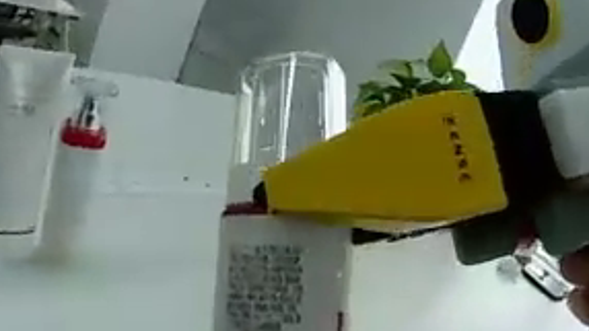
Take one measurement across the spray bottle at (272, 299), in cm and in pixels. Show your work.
Real span ≈ 3.1 cm
Edge pixels: (217, 294), (346, 307)
Span in pixels = √((346 − 217)² + (307 − 294)²) = 130 px
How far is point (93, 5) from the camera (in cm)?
247.2
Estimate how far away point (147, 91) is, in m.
1.015
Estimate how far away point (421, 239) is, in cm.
78.9
